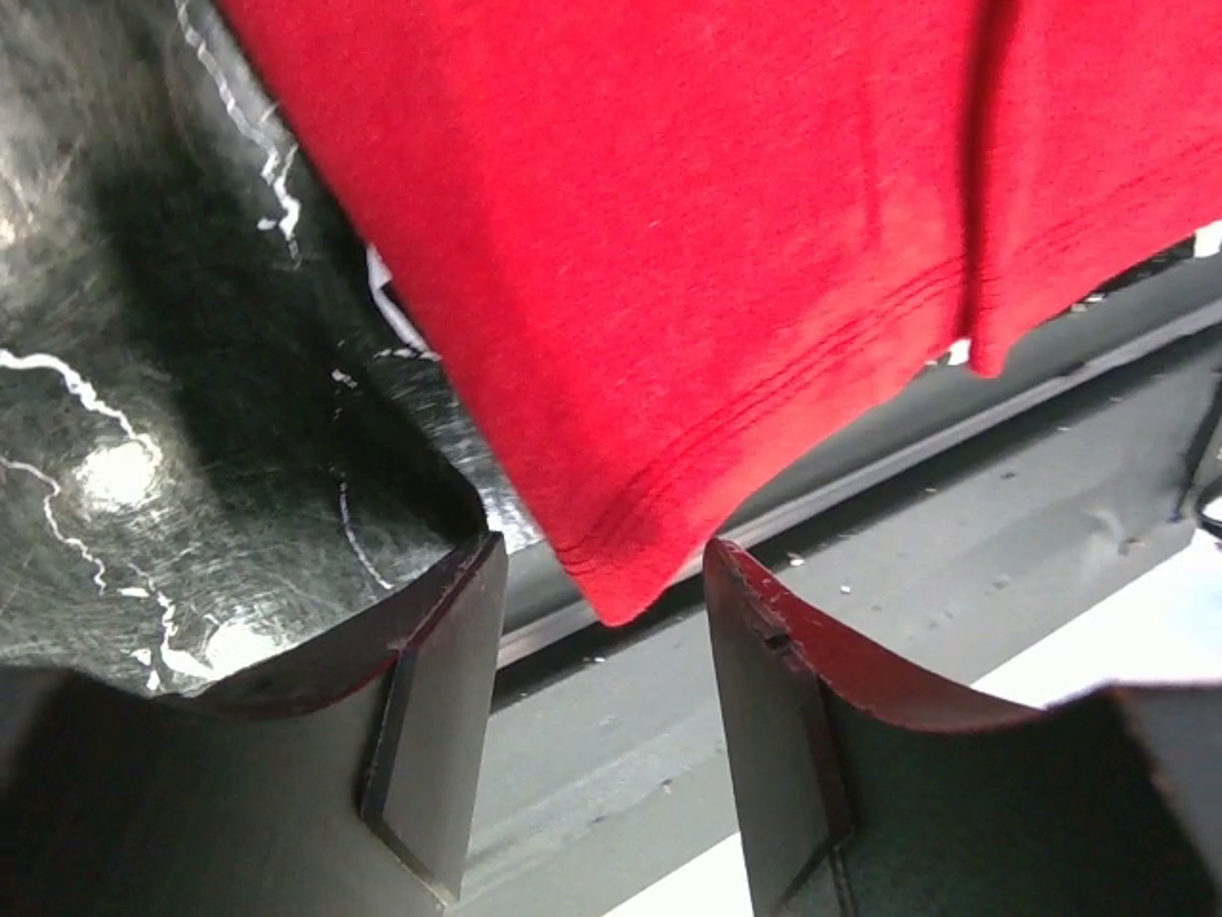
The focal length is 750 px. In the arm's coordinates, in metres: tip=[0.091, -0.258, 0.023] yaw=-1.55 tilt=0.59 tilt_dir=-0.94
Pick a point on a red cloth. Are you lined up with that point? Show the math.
Red cloth: pixel (680, 234)
Where the gripper would land: (600, 557)
Offset right in the image ≈ 0.019 m
Offset up in the image ≈ 0.061 m
Image right, in the arm's axes = (cos(yaw), sin(yaw)) = (cos(-1.55), sin(-1.55)) = (0.021, -1.000)
Image up, in the arm's axes = (-sin(yaw), cos(yaw)) = (1.000, 0.021)
Move = offset right × image right + offset up × image up = 0.019 × (0.021, -1.000) + 0.061 × (1.000, 0.021) = (0.061, -0.018) m
New position = tip + move = (0.091, -0.258) + (0.061, -0.018) = (0.152, -0.276) m
Distance to move = √(0.061² + (-0.018)²) = 0.064 m
Lined up (within 0.02 m)? 0.064 ≥ 0.02, so no
